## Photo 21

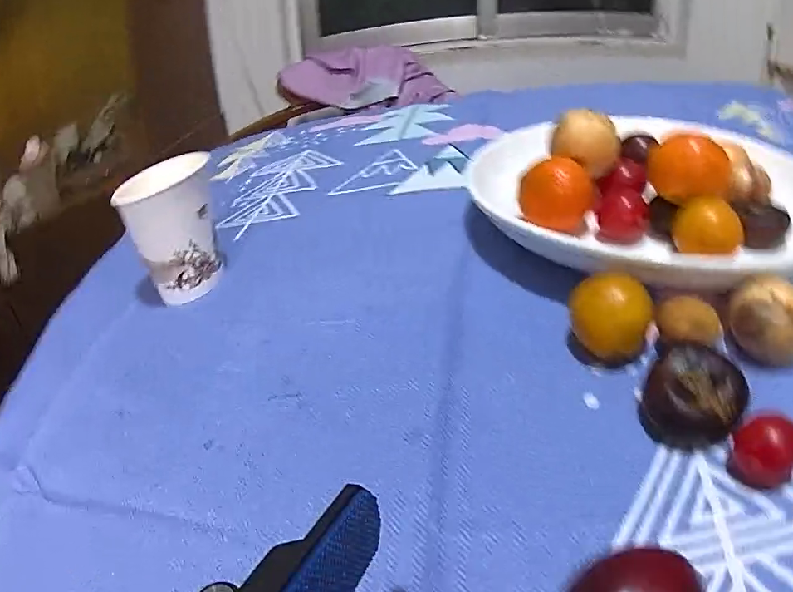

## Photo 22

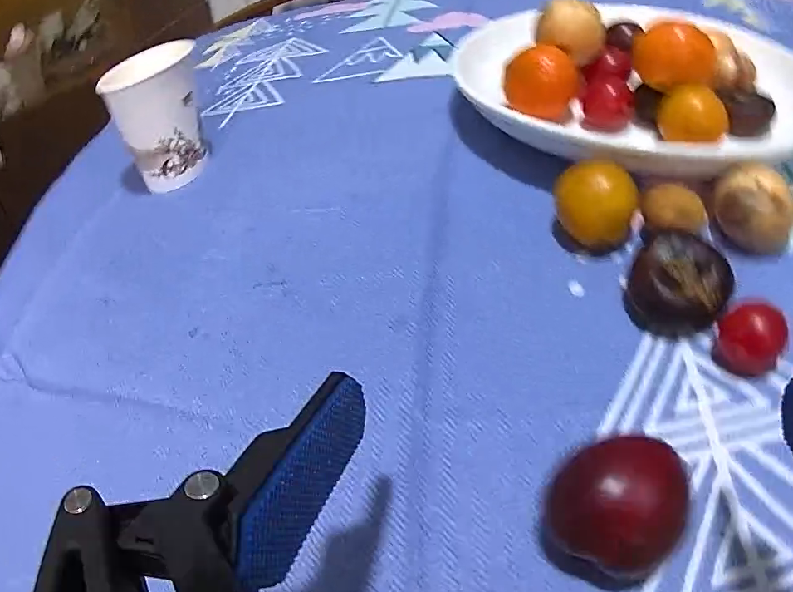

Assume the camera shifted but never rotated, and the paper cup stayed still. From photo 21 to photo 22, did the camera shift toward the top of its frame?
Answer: No.
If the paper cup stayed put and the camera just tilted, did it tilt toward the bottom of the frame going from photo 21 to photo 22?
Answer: Yes.
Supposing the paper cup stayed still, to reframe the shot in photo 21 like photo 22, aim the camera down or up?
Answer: Down.
